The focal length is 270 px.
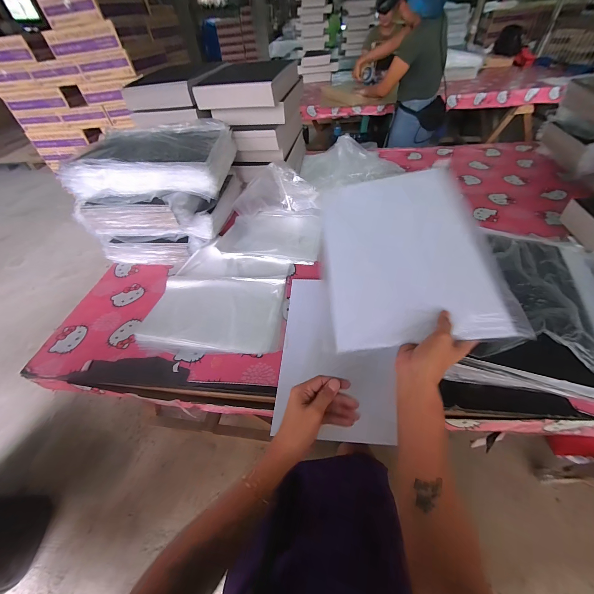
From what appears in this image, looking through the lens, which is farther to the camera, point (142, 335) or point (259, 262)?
point (259, 262)

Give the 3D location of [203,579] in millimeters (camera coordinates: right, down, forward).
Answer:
(-111, 333, 316)

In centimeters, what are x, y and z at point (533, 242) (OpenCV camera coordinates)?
(56.8, -13.1, 64.1)

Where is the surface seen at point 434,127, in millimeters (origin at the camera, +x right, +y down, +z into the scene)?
(912, -1125, 1775)

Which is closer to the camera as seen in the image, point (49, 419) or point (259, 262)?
point (259, 262)

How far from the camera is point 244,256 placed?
0.81 metres

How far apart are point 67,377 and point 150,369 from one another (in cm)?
18.4

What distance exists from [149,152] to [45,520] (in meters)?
1.45

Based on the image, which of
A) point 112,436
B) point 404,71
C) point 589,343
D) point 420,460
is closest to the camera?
point 420,460

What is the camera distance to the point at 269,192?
882mm

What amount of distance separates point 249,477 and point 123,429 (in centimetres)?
143.5

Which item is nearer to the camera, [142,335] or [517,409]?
[517,409]

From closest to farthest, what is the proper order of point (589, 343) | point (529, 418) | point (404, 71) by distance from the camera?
point (589, 343) < point (529, 418) < point (404, 71)

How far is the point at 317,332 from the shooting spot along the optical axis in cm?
60.6

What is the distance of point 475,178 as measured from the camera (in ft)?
3.39

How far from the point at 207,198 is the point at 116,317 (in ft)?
1.30

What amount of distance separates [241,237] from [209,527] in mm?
725

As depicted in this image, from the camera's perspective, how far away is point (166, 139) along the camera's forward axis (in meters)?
0.82

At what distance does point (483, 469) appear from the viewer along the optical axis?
3.890ft

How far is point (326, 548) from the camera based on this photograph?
50.2 cm

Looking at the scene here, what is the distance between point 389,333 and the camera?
419 mm

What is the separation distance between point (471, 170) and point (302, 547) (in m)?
1.33

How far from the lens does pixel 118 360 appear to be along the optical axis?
0.60 metres
